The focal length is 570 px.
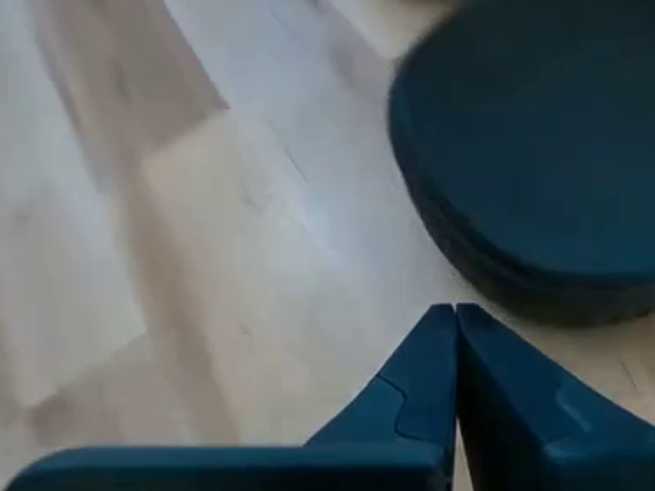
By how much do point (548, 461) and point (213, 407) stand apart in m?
0.091

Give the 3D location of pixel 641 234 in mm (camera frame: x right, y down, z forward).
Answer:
(53, -2, 90)

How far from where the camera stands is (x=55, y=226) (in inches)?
6.73

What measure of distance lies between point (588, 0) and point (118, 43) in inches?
6.02

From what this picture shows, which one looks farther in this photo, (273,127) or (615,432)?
(273,127)

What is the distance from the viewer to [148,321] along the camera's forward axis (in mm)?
147

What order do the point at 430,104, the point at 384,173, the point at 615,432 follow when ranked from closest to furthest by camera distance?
the point at 615,432 → the point at 430,104 → the point at 384,173

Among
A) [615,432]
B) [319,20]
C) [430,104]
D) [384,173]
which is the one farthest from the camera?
[319,20]

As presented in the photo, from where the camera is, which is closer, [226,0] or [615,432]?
[615,432]

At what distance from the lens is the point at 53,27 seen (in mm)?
215

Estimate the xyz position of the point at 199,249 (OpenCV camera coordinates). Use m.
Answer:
(-0.032, 0.001, 0.152)

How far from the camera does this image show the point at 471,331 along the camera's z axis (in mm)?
88

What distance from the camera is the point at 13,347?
15.7 cm

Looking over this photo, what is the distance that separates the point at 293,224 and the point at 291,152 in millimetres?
23

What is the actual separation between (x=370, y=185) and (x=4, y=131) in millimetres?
128

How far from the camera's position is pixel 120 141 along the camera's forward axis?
0.178 metres

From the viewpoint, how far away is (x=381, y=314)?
12.8 cm

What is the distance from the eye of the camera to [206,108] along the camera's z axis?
0.173 meters

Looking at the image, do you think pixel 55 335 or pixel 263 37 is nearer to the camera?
pixel 55 335

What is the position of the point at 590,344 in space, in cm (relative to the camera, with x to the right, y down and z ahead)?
(5.3, 2.0, 11.0)

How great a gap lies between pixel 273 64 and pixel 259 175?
0.039 m

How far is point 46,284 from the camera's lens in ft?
0.533

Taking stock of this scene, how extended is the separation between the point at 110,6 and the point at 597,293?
0.638ft
